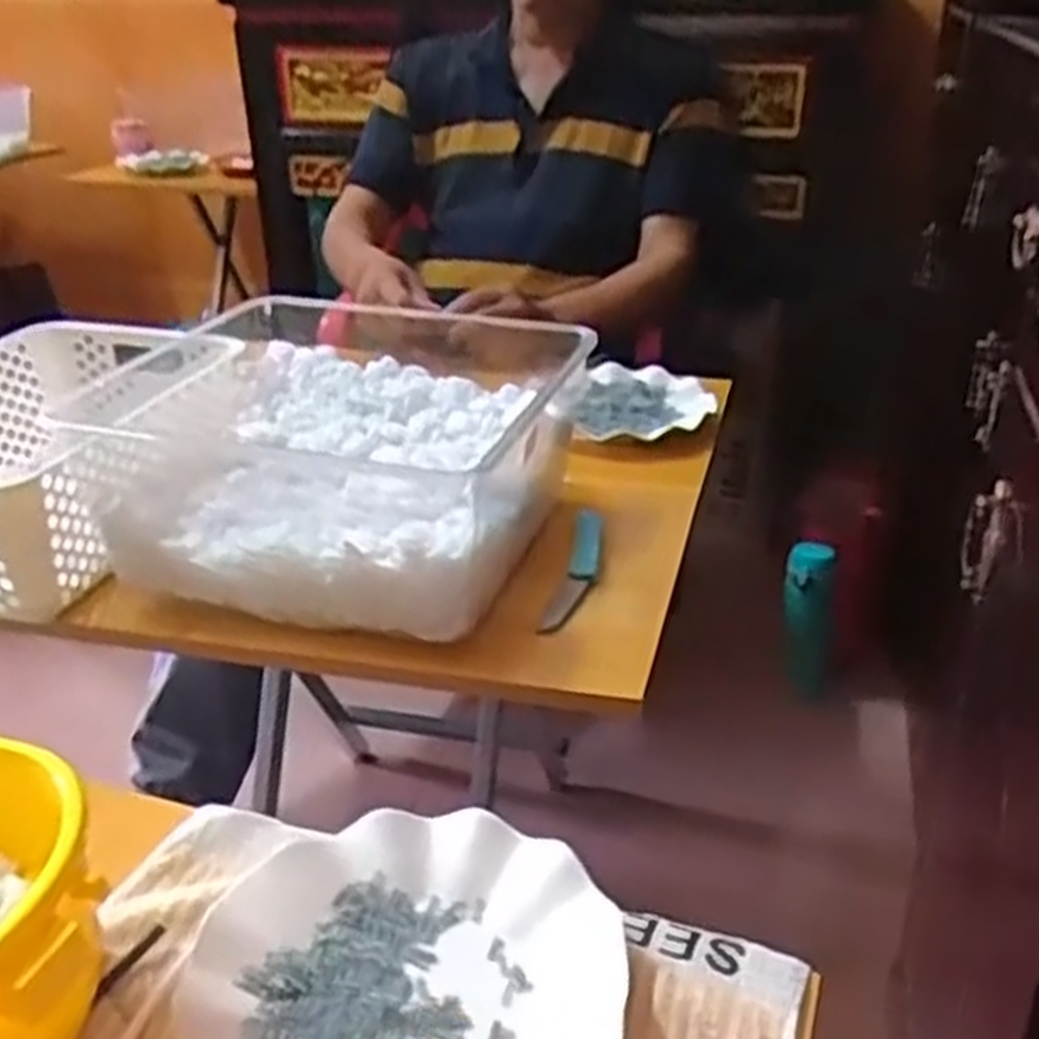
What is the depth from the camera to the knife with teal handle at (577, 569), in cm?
81.5
